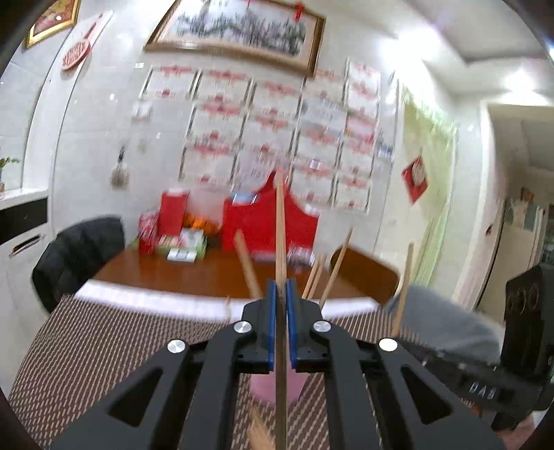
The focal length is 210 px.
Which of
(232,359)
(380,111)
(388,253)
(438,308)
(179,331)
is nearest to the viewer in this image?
(232,359)

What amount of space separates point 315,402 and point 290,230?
71.1 centimetres

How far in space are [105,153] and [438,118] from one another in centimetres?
242.4

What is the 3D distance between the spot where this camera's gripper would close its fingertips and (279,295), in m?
0.01

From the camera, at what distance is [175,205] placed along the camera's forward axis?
0.79 metres

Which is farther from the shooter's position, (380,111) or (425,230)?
(425,230)

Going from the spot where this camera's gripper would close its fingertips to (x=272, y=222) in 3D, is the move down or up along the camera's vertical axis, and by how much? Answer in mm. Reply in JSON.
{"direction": "up", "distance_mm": 73}

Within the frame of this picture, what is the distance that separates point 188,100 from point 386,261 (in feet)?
5.74

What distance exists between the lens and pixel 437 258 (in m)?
1.70

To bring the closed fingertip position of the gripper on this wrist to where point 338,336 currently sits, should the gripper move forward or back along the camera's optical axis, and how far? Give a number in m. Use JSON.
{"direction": "back", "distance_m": 0.059}

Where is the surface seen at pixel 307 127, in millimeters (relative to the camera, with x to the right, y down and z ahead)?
(149, -548, 1020)

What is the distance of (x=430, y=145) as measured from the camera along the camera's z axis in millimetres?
1328

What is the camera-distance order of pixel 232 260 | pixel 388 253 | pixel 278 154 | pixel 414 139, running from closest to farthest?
pixel 232 260
pixel 278 154
pixel 414 139
pixel 388 253

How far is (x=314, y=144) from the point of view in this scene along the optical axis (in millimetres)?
1054

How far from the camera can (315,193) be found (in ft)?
3.68

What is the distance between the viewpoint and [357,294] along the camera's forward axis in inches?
25.64

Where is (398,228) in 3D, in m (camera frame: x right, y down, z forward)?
(0.960, -0.022, 1.531)

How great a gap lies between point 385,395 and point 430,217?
7.150ft

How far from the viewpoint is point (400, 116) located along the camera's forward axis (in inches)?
46.41

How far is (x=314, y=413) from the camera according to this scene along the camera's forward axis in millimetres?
219

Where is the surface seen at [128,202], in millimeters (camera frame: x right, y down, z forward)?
(-722, -140, 839)

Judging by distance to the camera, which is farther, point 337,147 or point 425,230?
point 425,230

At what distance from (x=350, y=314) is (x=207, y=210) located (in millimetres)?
771

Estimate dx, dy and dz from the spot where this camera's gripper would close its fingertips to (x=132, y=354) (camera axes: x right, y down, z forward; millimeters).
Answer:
(-235, 164, 110)

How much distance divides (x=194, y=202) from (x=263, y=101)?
23.85 inches

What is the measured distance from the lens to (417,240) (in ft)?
5.48

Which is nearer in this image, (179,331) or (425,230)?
(179,331)
